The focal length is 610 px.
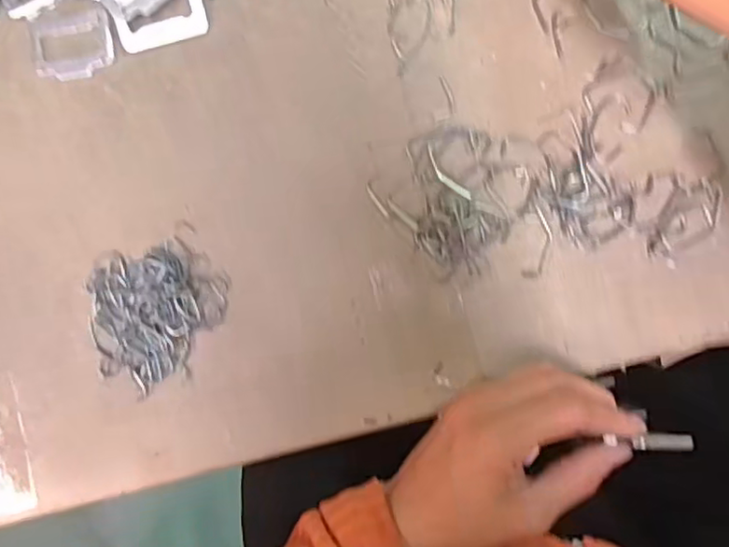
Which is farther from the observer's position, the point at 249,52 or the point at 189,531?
the point at 189,531

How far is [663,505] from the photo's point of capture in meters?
0.46

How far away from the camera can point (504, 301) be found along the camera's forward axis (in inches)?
13.54

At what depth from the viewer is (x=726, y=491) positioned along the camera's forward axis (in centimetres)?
45.1

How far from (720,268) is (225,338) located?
27.0 cm

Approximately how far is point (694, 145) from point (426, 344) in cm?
17.7

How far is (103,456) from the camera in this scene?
353 millimetres

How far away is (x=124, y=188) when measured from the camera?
35.1 cm

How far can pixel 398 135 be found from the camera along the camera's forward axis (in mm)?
344

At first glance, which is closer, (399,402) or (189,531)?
(399,402)

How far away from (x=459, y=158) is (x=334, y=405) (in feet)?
0.51

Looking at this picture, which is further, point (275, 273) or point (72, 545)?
point (72, 545)

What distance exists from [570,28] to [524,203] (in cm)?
9.8

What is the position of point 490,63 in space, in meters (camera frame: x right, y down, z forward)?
(0.069, -0.116, 0.342)

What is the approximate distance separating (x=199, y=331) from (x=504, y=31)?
0.24 meters

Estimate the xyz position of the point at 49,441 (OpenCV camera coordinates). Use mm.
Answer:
(-188, 101, 356)

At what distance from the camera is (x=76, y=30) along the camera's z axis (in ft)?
1.15

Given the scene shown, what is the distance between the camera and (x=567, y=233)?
1.121 feet

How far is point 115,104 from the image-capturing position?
351mm

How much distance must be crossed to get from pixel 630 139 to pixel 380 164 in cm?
13.3

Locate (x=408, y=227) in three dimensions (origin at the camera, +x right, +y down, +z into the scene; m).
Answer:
(0.024, -0.026, 0.346)
